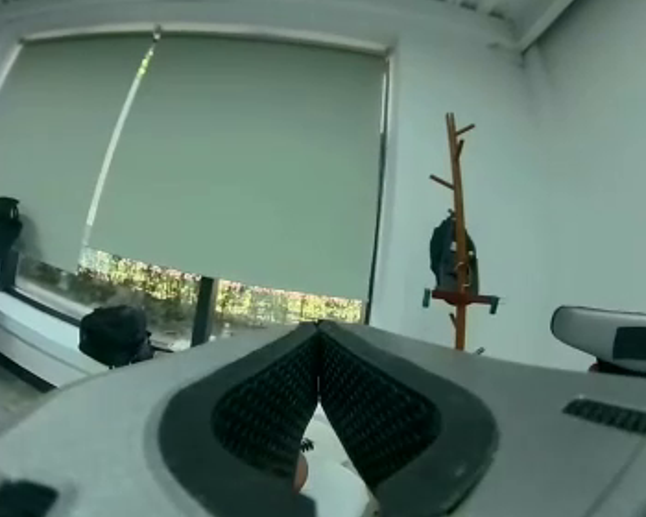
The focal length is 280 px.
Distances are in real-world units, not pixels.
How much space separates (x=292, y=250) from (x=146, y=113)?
4.230 feet

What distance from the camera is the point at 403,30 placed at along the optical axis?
1.39 m

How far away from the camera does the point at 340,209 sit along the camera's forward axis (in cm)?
153.4

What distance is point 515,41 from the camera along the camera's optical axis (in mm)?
1373

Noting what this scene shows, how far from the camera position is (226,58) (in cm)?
147.4

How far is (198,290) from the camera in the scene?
152.2 centimetres

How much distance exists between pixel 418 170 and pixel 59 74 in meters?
2.73

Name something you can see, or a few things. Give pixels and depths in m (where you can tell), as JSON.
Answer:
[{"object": "grey window blind", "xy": [198, 163]}, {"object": "brown wooden coat stand", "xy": [458, 229], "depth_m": 0.910}]

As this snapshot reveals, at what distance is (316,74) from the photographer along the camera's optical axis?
1.53 m

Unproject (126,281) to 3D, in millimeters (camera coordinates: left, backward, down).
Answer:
(1191, -1529, 194)

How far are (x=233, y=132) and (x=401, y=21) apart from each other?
4.346 ft

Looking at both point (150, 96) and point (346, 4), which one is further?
point (150, 96)

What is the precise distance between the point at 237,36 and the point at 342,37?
0.75 metres

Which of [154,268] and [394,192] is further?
[154,268]

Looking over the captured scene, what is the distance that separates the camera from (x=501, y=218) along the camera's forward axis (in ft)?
4.66

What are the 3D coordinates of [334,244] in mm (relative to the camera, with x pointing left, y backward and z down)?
(-66, -1528, -73)

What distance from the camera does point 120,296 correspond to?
5.035ft
